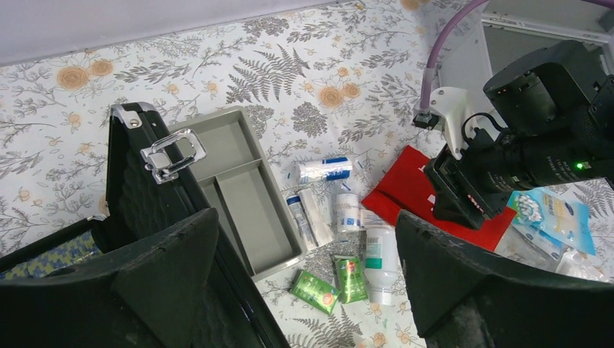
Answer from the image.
Current distance from fingertips to the soft red pouch?
Roughly 35.1 cm.
If the gripper moves 9 cm in the direction it points, is it still short of the grey tray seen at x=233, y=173, or not? (Y/N)
Y
Which way, and how far, should the hand shift sideways to be centered on the grey tray?
10.4 cm left or so.
